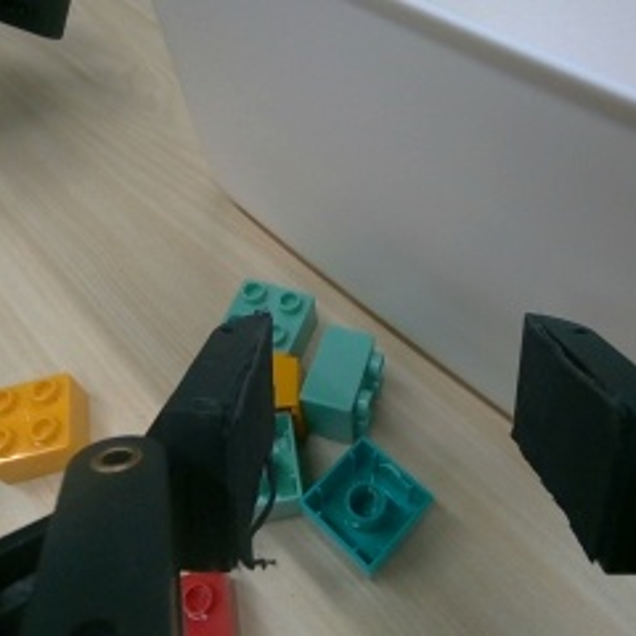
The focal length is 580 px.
Quick check: width of the teal brick at (x=340, y=388) (millimetres)? Answer in JSON.
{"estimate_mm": 27}
What is the direct line distance between the teal brick at (x=340, y=388) and the orange brick at (x=35, y=412) (millimetres)? Answer in JSON.
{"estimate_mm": 114}
How long is the teal brick at (x=340, y=388) in actual size (millimetres)? Answer in JSON.
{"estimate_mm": 39}
